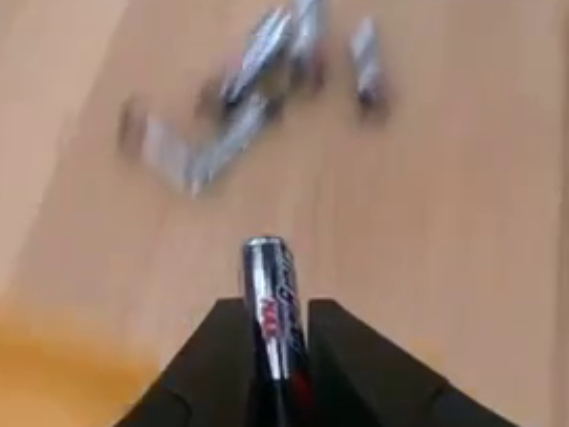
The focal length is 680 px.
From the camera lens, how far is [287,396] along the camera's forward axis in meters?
0.091

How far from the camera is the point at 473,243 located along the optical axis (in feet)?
0.860

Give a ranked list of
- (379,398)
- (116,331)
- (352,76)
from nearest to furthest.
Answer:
(379,398)
(116,331)
(352,76)

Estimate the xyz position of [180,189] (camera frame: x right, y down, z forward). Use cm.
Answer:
(-4.1, -0.9, 26.5)

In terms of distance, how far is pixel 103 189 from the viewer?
0.862 ft

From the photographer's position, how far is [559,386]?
0.240 metres

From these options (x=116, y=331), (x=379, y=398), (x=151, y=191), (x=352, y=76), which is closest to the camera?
(x=379, y=398)

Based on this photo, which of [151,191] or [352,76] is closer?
[151,191]

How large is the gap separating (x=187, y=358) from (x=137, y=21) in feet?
0.817

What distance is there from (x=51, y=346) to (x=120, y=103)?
0.106 metres

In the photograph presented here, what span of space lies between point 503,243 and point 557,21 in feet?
0.381

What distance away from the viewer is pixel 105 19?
301 millimetres

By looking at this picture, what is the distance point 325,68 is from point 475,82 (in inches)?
2.51

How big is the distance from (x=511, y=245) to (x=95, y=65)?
7.29 inches

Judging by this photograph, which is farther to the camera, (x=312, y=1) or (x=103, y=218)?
(x=312, y=1)

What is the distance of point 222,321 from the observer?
0.097 metres

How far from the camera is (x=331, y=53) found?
0.300 metres

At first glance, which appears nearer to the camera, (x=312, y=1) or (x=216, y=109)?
(x=216, y=109)

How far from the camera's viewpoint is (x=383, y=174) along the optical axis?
0.274m

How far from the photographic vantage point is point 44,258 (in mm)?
247

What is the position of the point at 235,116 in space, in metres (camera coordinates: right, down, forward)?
(-0.021, -0.040, 0.280)

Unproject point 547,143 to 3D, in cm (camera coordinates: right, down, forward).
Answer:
(10.5, -2.8, 28.5)

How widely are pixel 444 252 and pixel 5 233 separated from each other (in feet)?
0.547
